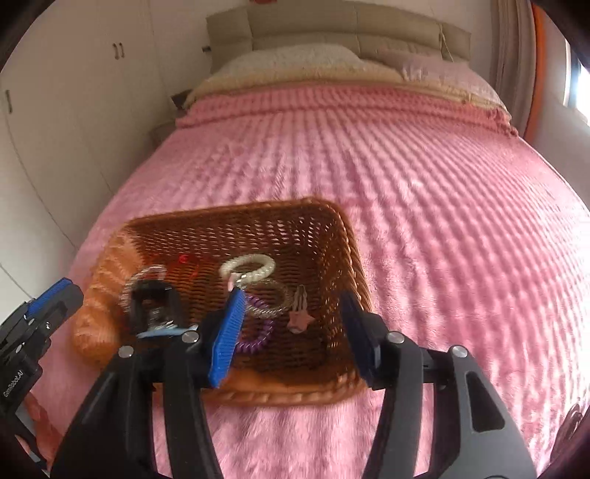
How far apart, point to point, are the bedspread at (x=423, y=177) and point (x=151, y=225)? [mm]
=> 443 mm
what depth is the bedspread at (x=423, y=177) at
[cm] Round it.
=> 36 cm
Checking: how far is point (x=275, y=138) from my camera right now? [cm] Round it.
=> 51 cm
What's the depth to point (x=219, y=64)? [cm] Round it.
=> 111 cm
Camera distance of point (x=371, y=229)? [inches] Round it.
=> 11 in
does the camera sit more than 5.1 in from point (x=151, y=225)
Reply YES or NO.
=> YES
